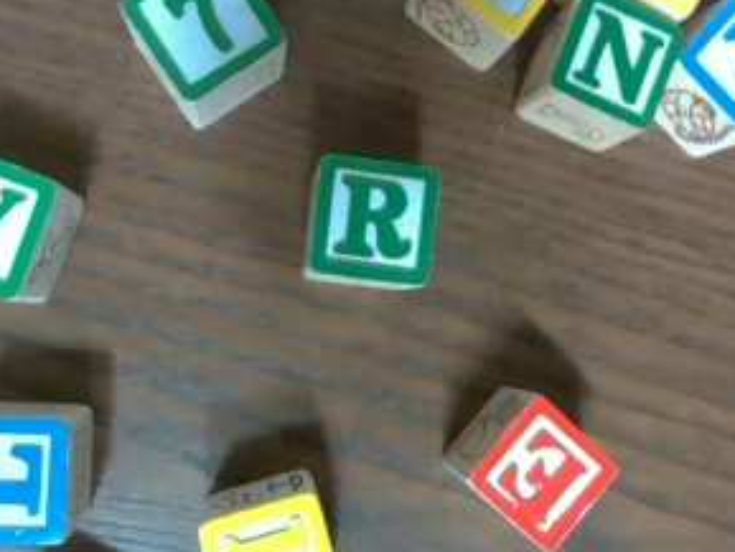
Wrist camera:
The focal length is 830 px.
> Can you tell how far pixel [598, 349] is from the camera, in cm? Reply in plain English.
Its depth is about 24.2 cm.
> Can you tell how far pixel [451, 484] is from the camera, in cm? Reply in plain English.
Its depth is about 23.4 cm.
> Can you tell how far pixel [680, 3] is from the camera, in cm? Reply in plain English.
Its depth is about 21.7 cm.
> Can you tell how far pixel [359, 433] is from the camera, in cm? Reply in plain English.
Its depth is about 23.2 cm.
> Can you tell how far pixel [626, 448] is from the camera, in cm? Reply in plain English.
Its depth is about 24.2 cm.
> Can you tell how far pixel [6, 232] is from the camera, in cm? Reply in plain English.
Its depth is about 19.2 cm.
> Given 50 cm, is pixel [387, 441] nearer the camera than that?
yes
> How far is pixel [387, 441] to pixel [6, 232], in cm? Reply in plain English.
That's roughly 11.4 cm.
